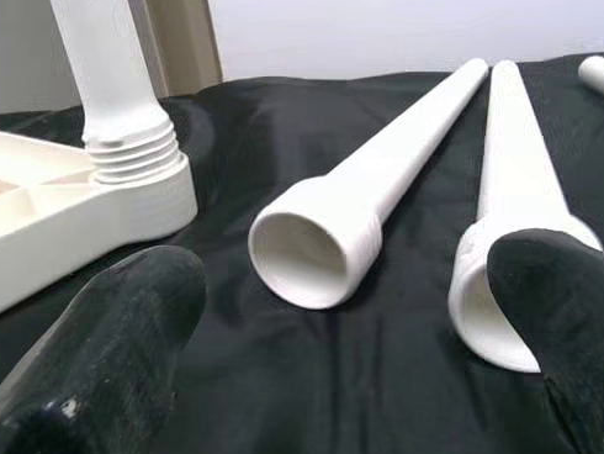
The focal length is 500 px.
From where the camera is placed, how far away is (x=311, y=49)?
52.1 centimetres

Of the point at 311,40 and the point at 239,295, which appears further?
the point at 311,40

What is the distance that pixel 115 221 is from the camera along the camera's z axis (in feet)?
0.785

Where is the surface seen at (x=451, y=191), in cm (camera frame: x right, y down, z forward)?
(8.0, -1.9, 26.5)

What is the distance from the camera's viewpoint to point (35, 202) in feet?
0.867

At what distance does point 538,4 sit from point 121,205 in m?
0.435

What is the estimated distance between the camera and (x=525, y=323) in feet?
0.297

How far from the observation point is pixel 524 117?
25.7cm

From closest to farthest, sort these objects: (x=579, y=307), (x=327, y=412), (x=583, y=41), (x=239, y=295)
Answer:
1. (x=579, y=307)
2. (x=327, y=412)
3. (x=239, y=295)
4. (x=583, y=41)

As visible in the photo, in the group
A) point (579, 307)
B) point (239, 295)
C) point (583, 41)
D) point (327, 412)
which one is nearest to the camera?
point (579, 307)

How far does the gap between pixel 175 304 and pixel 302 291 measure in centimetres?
11.4

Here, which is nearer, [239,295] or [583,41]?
[239,295]

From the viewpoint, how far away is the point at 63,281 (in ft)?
0.762

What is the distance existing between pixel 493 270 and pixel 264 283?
12.0cm

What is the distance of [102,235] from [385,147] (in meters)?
0.142

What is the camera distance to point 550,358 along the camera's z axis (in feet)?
0.272

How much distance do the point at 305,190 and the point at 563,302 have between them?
0.395ft

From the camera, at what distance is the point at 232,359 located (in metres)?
0.174

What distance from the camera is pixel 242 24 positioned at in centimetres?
52.8

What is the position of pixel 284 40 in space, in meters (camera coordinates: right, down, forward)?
(-0.019, -0.199, 0.524)

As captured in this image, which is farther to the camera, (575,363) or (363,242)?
(363,242)

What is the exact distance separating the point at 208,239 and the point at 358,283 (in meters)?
0.097

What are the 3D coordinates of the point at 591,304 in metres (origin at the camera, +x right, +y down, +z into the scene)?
(0.041, 0.011, 0.071)
